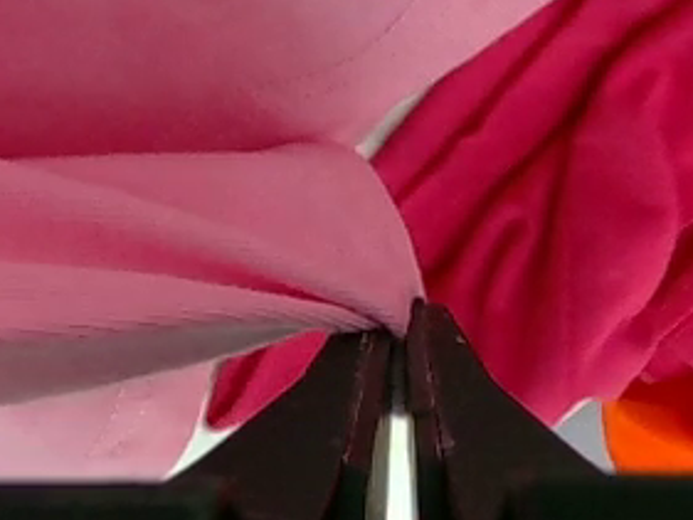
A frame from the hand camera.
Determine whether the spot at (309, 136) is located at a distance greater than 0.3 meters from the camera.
No
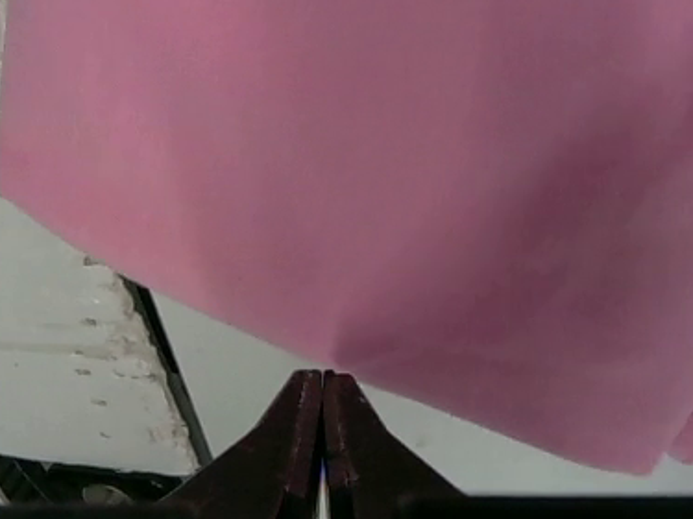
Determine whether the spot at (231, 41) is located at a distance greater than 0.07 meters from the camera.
Yes
